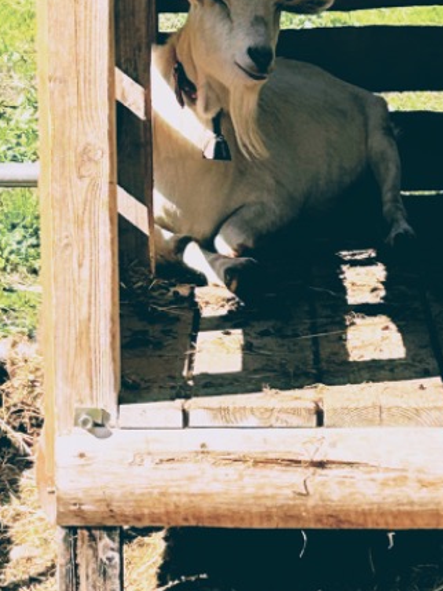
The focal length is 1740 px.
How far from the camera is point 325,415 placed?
5.12 meters

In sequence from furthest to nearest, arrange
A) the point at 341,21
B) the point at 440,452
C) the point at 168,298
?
the point at 341,21 → the point at 168,298 → the point at 440,452

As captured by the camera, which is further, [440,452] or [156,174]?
[156,174]

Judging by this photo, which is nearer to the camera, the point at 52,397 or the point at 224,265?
the point at 52,397

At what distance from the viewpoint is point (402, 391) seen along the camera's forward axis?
209 inches

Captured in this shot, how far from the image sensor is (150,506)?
5.02 metres

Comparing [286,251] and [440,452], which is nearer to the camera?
[440,452]

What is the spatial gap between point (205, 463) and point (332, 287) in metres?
1.68

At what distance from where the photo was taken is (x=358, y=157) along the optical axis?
24.9 feet

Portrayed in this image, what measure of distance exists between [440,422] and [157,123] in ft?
7.48

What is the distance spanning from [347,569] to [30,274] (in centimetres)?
301

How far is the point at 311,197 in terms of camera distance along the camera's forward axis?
290 inches

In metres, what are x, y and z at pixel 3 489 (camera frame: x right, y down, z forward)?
(-0.78, 0.70, 6.39)

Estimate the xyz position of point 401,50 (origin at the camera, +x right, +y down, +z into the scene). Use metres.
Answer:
(0.80, -1.09, 7.73)

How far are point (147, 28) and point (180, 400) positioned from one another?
1.81m

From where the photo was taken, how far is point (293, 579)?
18.4 feet

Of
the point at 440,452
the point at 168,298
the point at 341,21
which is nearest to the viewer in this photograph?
the point at 440,452

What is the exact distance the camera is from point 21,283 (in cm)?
813

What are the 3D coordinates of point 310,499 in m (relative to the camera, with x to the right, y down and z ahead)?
(0.25, 0.57, 4.99)

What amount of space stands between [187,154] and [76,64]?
6.71 ft

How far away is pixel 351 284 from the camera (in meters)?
6.56

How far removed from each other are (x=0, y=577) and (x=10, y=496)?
62cm

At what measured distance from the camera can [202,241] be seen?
6858 mm
